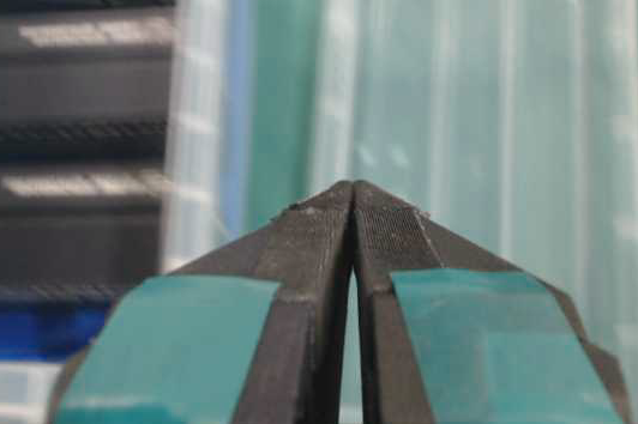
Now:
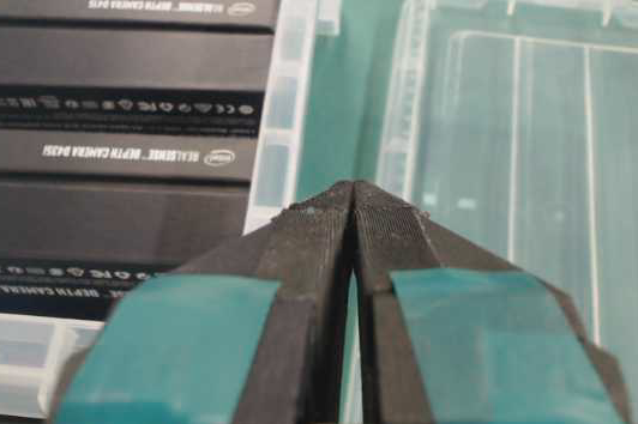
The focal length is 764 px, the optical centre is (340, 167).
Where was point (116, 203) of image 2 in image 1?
[72, 232]
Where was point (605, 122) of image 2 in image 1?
[526, 67]
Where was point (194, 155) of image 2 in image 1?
[136, 181]
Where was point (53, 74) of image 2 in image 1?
[7, 113]
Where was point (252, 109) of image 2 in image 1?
hidden
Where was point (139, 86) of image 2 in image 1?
[81, 119]
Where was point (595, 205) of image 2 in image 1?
[511, 151]
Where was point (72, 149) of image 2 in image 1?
[31, 184]
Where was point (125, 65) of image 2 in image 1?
[67, 99]
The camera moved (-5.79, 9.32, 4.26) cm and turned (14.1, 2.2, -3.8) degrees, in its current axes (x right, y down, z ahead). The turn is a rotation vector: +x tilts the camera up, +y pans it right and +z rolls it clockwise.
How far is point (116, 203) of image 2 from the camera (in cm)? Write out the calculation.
Same point in image 1: (72, 232)
Lens distortion: small
With the camera's turn undone = (72, 232) rotated by (-14.1, -2.2, 3.8) degrees = (13, 411)
Shift in y = 411 − 203 = 208 px
Pixels from centre = 411 − 167 = 244 px
Depth = (focal length × move down − pixels from centre × move ahead) ÷ shift = (764 × 9.32 − 244 × 4.26) ÷ 208 = (7120.48 − 1039.44) ÷ 208 = 6081.04 ÷ 208 = 29.2 cm
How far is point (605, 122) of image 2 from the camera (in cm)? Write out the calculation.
Same point in image 1: (526, 67)
Lens distortion: small
With the camera's turn undone = (526, 67) rotated by (-14.1, -2.2, 3.8) degrees = (495, 267)
Shift in y = 267 − 122 = 145 px
Pixels from centre = 267 − 167 = 100 px
Depth = (focal length × move down − pixels from centre × move ahead) ÷ shift = (764 × 9.32 − 100 × 4.26) ÷ 145 = (7120.48 − 426) ÷ 145 = 6694.48 ÷ 145 = 46.2 cm
